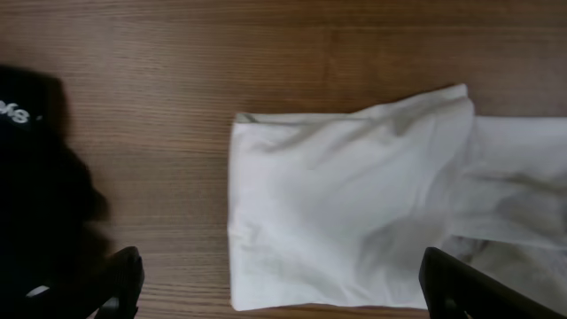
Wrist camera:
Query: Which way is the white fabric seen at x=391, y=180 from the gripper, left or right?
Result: I'd say right.
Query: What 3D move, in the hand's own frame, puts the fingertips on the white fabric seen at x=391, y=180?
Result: It's 89 millimeters right, 48 millimeters down and 137 millimeters forward.
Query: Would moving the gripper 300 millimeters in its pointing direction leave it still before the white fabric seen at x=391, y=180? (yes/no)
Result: No.
